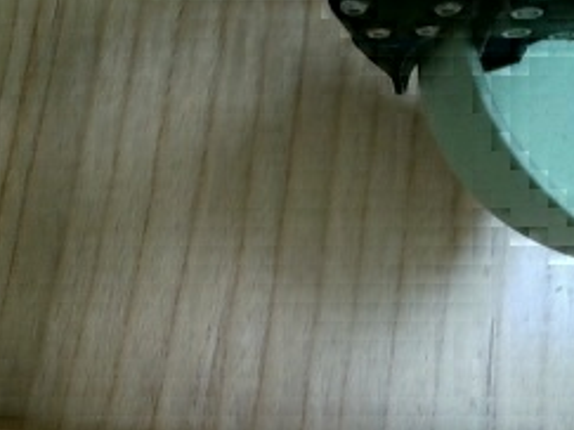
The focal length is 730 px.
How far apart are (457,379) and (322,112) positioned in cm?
13.3

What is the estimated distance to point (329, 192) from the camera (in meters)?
0.33

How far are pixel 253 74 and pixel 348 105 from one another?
0.05 meters

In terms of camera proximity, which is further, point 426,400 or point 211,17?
point 211,17

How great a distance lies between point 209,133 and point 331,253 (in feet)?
0.26

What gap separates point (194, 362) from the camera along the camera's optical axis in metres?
0.32

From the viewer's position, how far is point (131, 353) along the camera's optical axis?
0.32m

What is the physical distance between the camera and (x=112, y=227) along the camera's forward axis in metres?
0.33

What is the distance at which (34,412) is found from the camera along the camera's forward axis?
12.46 inches

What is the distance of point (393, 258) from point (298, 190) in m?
0.05

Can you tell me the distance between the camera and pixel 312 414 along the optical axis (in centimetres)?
31.5

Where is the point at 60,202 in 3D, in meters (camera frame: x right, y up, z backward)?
(-0.103, 0.006, -0.330)

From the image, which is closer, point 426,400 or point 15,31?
point 426,400

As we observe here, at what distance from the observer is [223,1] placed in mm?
341

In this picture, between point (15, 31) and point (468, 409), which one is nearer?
point (468, 409)

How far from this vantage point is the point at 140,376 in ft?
1.05

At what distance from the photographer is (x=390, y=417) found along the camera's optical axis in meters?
0.31

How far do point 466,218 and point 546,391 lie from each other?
3.20 inches

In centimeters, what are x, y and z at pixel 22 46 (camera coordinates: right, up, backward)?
(-12.3, 7.8, -34.0)

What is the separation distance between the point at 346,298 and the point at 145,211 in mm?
99

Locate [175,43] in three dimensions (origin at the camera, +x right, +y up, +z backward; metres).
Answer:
(-0.052, 0.080, -0.339)
